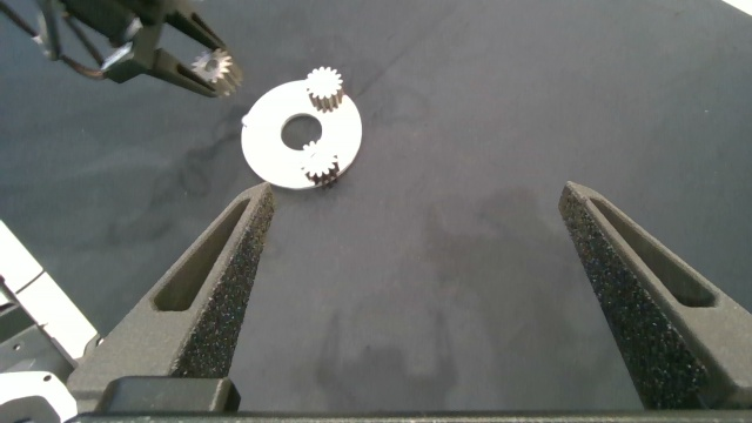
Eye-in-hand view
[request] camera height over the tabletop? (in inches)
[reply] 15.5 inches
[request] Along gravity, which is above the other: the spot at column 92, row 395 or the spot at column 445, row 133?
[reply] the spot at column 92, row 395
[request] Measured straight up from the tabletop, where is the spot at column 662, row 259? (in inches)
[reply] 11.9 inches
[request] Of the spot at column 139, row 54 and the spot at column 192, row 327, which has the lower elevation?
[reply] the spot at column 139, row 54
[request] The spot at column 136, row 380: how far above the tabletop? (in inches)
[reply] 12.8 inches
